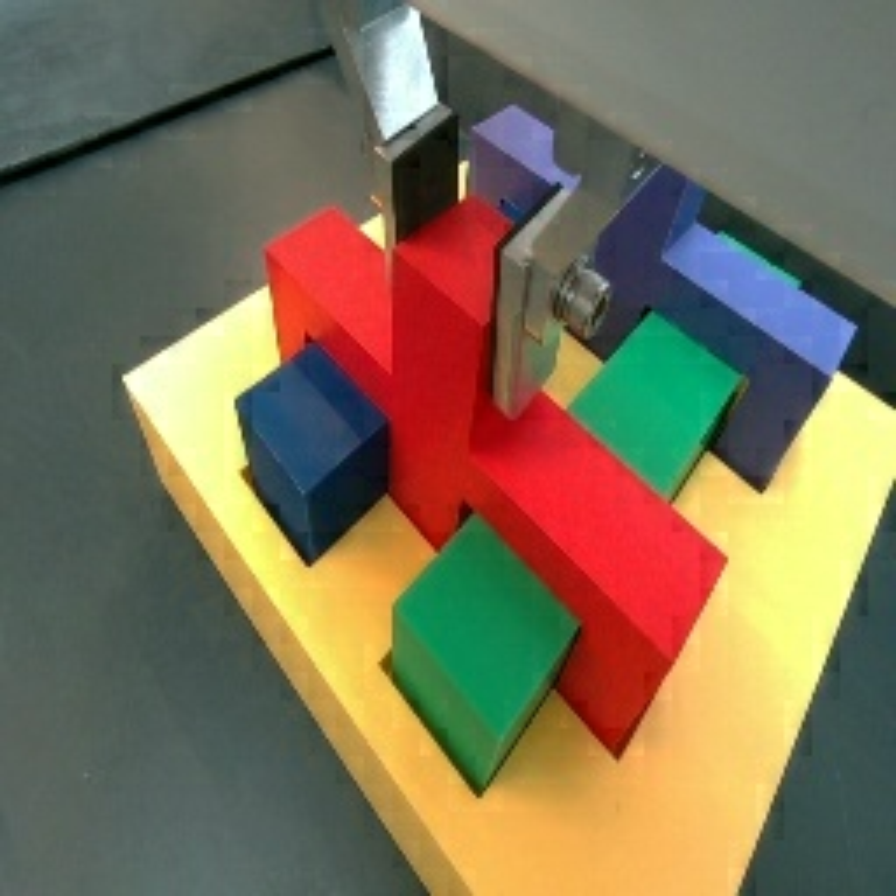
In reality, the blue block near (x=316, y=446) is 4.6 cm wide.
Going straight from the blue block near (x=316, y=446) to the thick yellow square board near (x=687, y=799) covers 12.8 cm.
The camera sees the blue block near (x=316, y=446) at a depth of 16.3 cm.
